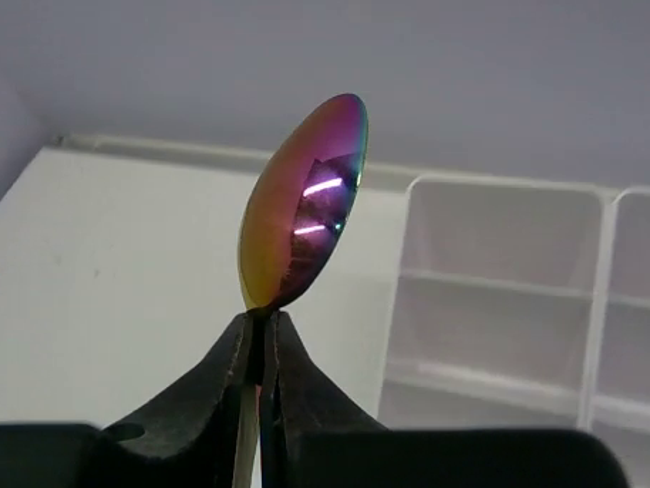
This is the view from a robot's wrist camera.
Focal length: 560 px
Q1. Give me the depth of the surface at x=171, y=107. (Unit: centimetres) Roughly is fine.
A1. 55cm.

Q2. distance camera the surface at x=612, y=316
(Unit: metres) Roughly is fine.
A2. 0.27m.

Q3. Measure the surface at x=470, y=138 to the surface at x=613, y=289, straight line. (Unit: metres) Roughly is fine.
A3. 0.21m.

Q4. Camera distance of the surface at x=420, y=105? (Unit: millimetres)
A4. 451mm.

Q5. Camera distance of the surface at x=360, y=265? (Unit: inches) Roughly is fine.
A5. 18in.

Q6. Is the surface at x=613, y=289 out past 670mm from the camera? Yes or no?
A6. No.

